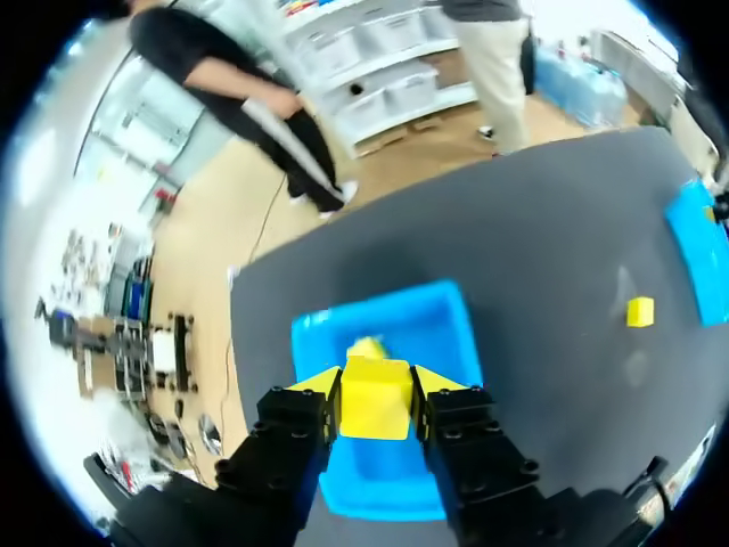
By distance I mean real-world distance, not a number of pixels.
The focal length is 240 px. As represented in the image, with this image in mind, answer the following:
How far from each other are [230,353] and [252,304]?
4.461ft

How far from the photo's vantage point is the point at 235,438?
120.5 cm

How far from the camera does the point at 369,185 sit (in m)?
1.256

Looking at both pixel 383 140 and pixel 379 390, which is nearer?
pixel 379 390

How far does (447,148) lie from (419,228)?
114.2cm

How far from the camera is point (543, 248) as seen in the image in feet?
0.778

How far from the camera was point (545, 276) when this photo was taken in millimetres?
229

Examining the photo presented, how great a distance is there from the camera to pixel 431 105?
3.625ft

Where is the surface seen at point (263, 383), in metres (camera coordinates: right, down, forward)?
(-0.170, 0.159, 0.312)

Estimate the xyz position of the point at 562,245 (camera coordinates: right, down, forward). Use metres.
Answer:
(0.230, -0.041, 0.229)

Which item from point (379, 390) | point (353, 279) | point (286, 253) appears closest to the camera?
point (379, 390)

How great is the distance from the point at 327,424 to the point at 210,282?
2026 mm

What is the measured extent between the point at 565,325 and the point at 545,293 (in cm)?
4.6

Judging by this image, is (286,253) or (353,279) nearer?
(353,279)

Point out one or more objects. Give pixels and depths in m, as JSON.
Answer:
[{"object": "held yellow cube", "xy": [375, 401], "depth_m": 0.099}]

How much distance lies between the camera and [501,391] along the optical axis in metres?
0.212

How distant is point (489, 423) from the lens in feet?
0.220

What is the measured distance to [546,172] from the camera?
0.258 m
